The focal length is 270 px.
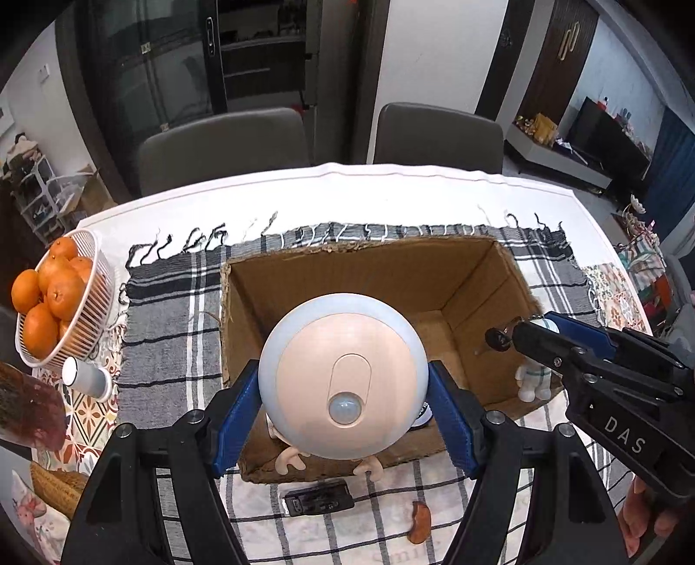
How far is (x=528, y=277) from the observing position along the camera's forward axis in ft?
1.28

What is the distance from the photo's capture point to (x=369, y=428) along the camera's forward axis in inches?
3.60

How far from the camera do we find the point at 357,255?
0.20m

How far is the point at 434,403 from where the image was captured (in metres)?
0.10

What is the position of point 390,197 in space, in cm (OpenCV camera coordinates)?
(8.3, -17.7, 45.5)

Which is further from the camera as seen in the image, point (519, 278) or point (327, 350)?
point (519, 278)

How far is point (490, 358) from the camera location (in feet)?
0.81

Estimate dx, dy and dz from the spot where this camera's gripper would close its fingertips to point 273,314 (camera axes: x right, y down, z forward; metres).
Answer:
(-0.069, -0.016, 0.125)

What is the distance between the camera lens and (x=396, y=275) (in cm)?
23.8

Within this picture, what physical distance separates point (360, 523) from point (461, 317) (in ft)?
0.87

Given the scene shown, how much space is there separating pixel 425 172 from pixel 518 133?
7.771ft

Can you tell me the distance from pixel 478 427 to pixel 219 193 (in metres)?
0.52

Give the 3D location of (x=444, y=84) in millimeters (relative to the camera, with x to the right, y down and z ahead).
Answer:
(509, -1072, 972)

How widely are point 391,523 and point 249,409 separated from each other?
0.25 metres

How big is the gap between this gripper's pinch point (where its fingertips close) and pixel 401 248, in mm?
112

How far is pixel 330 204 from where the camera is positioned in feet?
1.42

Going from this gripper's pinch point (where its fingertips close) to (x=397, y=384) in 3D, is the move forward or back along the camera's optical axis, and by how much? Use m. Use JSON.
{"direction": "back", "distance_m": 0.036}

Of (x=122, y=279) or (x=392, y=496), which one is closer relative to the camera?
(x=392, y=496)

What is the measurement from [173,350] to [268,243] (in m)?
0.20

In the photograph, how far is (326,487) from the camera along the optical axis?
8.62 inches

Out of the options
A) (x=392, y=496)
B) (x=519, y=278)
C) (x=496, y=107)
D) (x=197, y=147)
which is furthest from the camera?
(x=496, y=107)

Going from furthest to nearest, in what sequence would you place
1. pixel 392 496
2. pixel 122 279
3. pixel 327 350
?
pixel 122 279 > pixel 392 496 > pixel 327 350

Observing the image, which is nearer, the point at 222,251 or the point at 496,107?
the point at 222,251

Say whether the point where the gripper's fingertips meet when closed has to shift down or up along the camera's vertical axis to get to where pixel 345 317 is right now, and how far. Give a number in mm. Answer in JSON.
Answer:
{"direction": "up", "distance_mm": 27}

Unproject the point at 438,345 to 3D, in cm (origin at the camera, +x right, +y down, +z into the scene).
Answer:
(11.5, 6.1, 30.8)

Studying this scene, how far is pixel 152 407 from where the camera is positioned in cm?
24.7

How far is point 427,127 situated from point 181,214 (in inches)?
21.89
